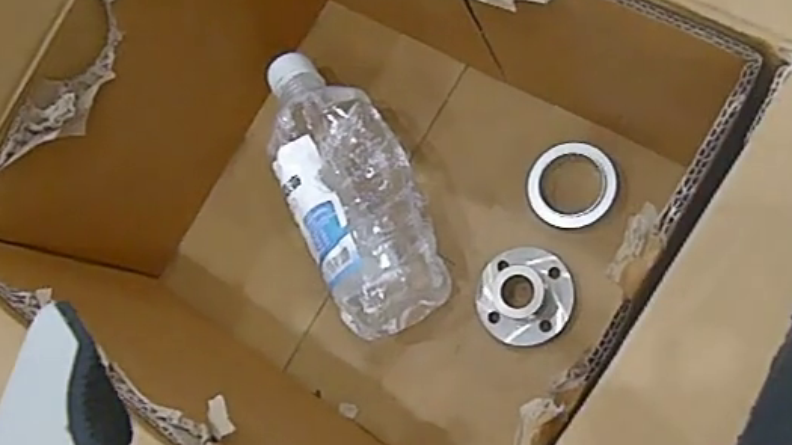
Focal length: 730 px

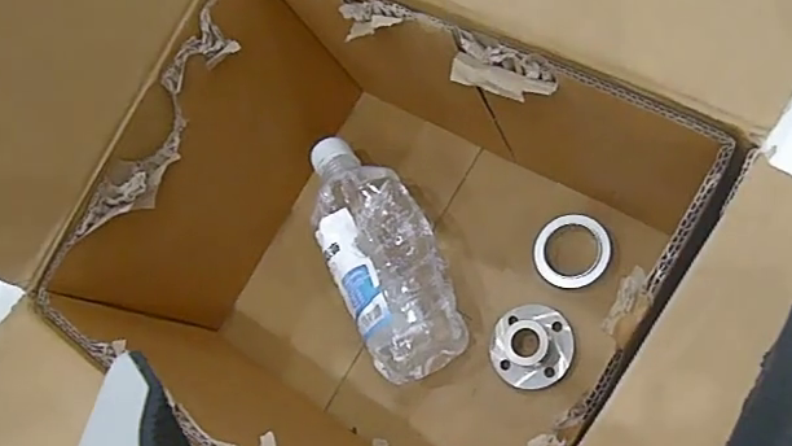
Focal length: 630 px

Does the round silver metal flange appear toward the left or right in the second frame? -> right
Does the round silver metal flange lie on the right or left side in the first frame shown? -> right
